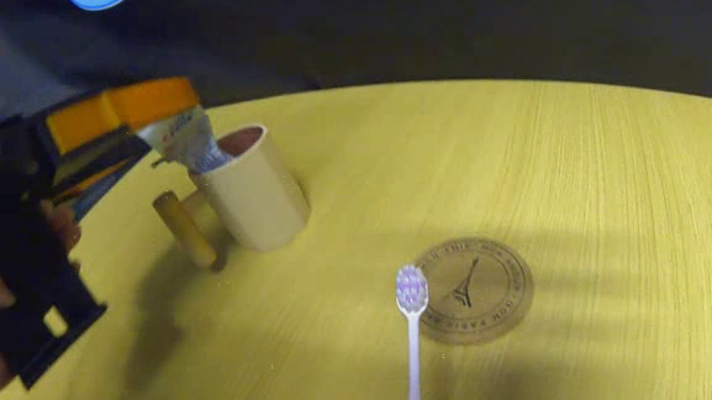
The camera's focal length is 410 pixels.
Operator: How far from the camera would you say the bench at pixel (x=654, y=293) is? In cm, please.
Robot: Somewhere near 20 cm.
Operator: Now find how far the point at (x=489, y=126) is from the bench at pixel (x=654, y=293). In cm, please.
Robot: Around 27 cm, point to point.
Operator: Less than 100 cm between the lens and the point at (x=265, y=56)? Return a boolean.
Robot: true
Operator: What depth would a depth sensor at the camera report for the point at (x=404, y=224)? In cm, please.
Robot: I'd say 32 cm.
Operator: What's the depth to the point at (x=489, y=126)? In cm, please.
Robot: Looks like 41 cm.
Operator: Need depth of the point at (x=600, y=322) from the camera. In cm, please.
Robot: The camera is 20 cm from the point at (x=600, y=322).
Operator: Estimate how far from the lens the point at (x=552, y=43) is. In cm, please.
Robot: 40 cm or so.
Operator: Work out how far the point at (x=626, y=254) is from the camera's viewpoint. In cm, please.
Robot: Looks like 23 cm.
